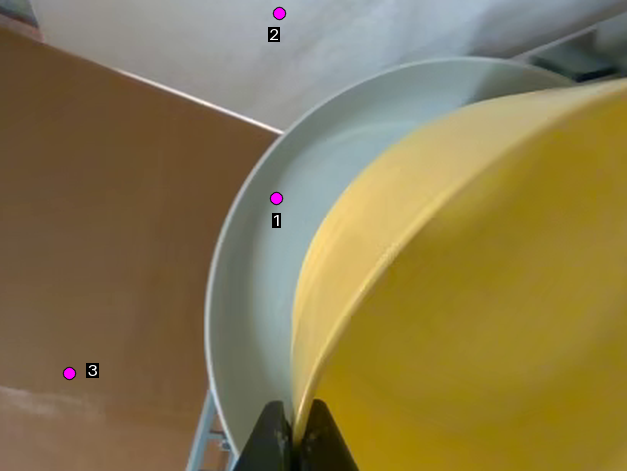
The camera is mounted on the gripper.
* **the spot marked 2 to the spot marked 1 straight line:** 275 millimetres
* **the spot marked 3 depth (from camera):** 609 millimetres
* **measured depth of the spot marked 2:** 400 millimetres
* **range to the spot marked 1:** 179 millimetres
